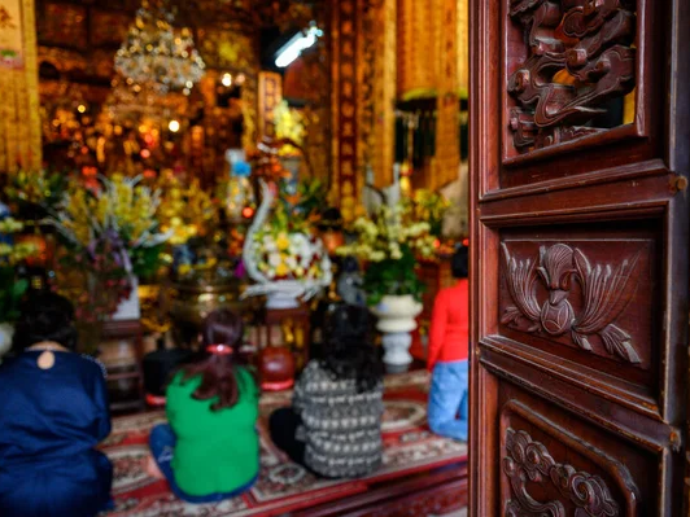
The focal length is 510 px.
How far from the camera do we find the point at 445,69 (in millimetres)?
5237

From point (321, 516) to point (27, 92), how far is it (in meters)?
4.69

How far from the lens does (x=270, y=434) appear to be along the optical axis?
271 centimetres

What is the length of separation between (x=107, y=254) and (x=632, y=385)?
3133 millimetres

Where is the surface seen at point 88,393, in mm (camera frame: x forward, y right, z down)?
(1896, -943, 497)

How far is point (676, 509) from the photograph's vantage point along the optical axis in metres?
0.49

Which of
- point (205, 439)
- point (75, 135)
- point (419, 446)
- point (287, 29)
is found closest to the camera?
point (205, 439)

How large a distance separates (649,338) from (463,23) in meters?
5.15

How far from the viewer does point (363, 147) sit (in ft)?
19.9

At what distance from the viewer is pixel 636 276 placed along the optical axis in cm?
54

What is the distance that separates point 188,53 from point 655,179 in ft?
21.1

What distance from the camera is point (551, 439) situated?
679 millimetres

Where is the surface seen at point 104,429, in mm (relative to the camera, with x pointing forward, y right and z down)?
(1950, -912, 649)

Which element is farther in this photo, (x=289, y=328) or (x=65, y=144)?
(x=65, y=144)

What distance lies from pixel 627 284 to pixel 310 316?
3.97m

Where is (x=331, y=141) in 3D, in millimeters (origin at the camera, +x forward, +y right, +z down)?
(6397, -169, -1460)

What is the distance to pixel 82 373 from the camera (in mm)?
1895

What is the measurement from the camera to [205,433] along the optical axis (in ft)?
6.66

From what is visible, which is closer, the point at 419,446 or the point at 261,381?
the point at 419,446

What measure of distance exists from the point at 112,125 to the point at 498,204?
9203 millimetres

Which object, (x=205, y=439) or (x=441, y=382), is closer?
(x=205, y=439)

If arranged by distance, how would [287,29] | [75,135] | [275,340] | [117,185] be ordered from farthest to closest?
[75,135], [287,29], [275,340], [117,185]

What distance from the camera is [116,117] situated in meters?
7.41
